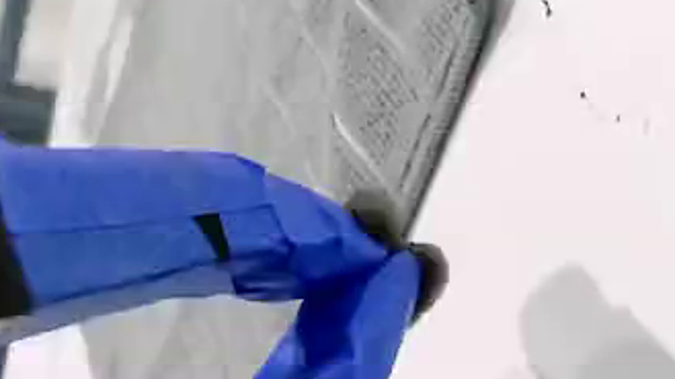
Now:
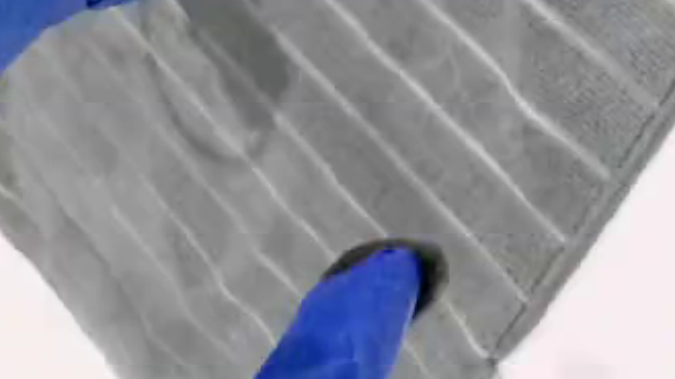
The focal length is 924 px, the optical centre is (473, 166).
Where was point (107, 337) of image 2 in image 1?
out of view
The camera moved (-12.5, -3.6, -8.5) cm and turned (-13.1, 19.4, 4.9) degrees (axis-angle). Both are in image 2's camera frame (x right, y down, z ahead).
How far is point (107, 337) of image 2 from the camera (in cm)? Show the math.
Match in image 1: out of view, so can't triangulate
Estimated depth: about 45.3 cm
